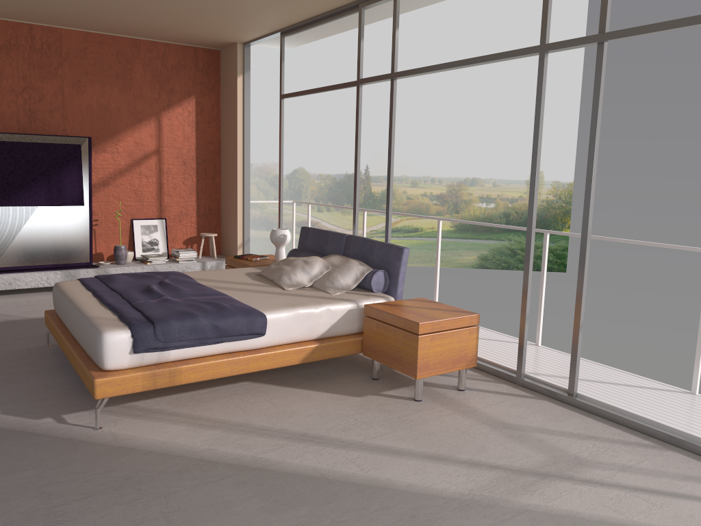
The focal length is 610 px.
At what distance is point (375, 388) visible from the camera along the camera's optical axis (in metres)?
4.35

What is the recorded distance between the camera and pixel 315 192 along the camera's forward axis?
25181mm

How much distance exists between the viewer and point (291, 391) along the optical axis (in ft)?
14.0

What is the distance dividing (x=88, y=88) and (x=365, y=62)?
18.0 metres

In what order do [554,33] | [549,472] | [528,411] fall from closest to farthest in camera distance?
1. [549,472]
2. [528,411]
3. [554,33]

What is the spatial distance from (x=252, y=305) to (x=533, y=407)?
2052 mm

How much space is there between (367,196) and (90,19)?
60.5 feet

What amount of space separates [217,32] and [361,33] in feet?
7.89

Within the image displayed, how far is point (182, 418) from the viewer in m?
3.74

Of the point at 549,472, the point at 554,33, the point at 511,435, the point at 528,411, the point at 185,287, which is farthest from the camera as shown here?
the point at 554,33

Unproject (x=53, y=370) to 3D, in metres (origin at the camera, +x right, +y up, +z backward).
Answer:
(-2.22, -0.81, -4.54)

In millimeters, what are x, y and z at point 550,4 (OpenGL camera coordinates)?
(1348, 1739, -4086)

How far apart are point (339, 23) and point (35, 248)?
4355 mm

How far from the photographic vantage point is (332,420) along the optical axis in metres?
3.77

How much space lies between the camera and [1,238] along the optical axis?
6.88m

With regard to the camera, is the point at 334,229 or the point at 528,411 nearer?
the point at 528,411

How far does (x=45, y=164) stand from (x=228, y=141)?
2355 mm

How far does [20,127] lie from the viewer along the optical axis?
23.7 ft

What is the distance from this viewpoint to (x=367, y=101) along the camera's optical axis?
2442 centimetres

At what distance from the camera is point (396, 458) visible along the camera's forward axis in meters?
3.30

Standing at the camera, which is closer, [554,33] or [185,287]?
[185,287]

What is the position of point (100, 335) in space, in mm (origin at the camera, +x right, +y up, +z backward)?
(-1481, -429, -3604)

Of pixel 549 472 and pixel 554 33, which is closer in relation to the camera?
pixel 549 472
